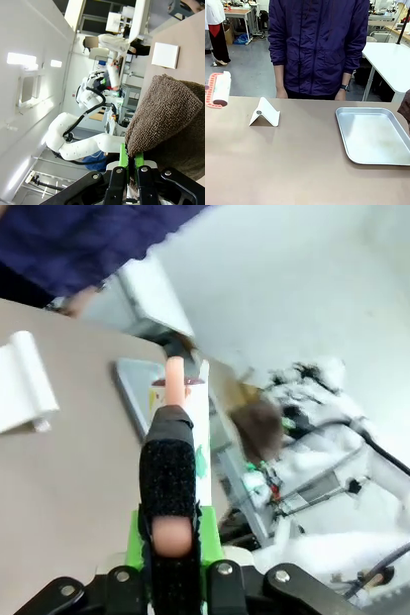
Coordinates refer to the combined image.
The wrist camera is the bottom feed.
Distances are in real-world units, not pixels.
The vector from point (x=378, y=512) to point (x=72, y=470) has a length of one hundred forty-seven inches.
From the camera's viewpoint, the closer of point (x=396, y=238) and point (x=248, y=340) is point (x=396, y=238).
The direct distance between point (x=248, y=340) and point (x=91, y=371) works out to one hundred thirty-eight inches.
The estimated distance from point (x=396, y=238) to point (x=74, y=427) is one hundred thirty-four inches.
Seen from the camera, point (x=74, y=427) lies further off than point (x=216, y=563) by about nineteen inches.
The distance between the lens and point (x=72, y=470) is twenty-one inches.
